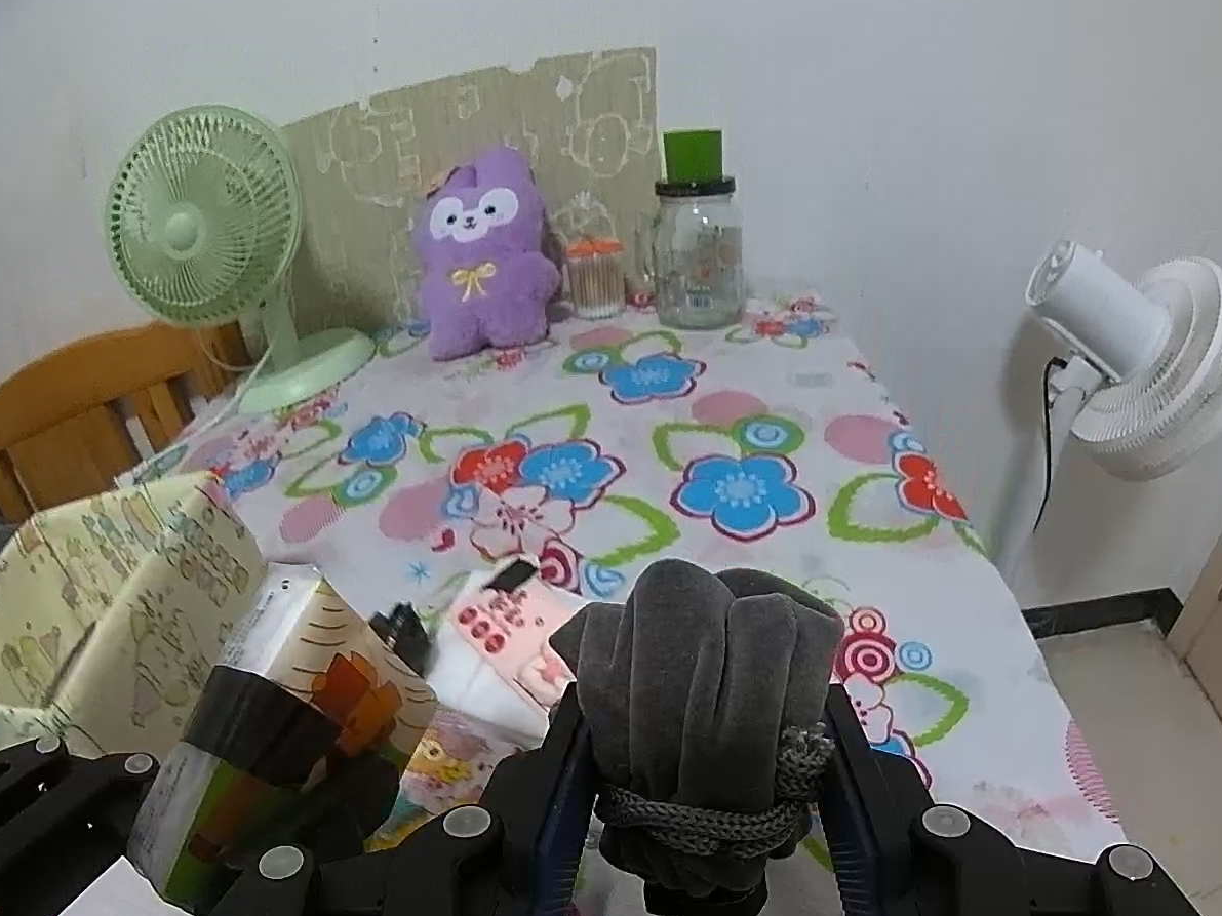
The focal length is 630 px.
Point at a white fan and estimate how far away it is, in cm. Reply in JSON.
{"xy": [1156, 373], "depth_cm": 53.0}
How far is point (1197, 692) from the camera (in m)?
1.03
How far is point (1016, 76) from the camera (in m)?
0.52
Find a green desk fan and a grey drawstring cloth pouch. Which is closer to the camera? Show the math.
Green desk fan: pixel (204, 221), depth ≈ 35.9 cm
Grey drawstring cloth pouch: pixel (700, 679), depth ≈ 9.4 cm
Comparison: 9.4 < 35.9
Closer to the camera: grey drawstring cloth pouch
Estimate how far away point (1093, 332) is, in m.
0.56
